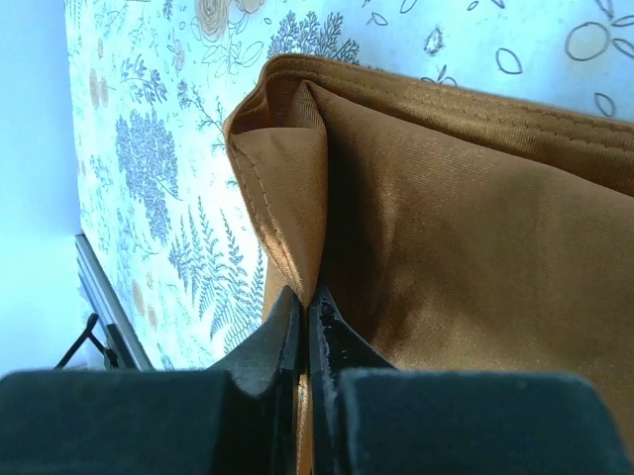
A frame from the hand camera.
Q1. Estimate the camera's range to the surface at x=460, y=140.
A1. It's roughly 11.4 cm from the lens.

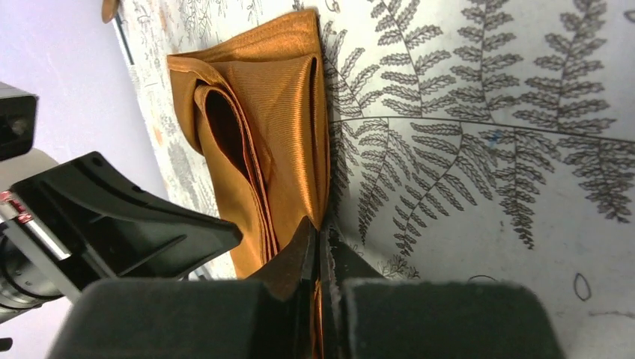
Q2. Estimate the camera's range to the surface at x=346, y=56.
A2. It's roughly 10.8 cm from the lens.

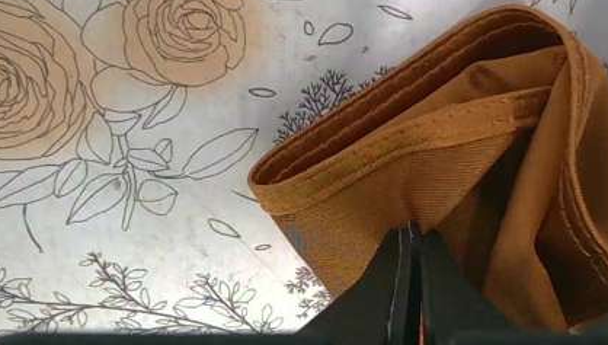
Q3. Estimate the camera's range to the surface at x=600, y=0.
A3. It's roughly 14.8 cm from the lens.

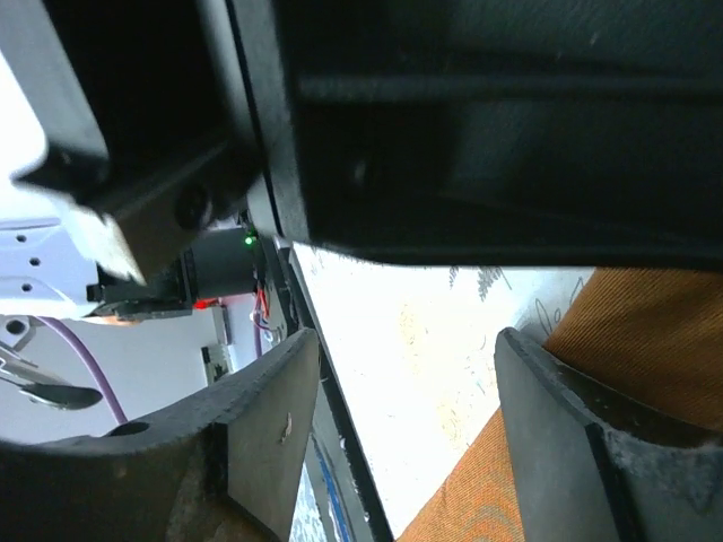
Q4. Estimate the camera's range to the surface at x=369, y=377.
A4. It's roughly 26.6 cm from the lens.

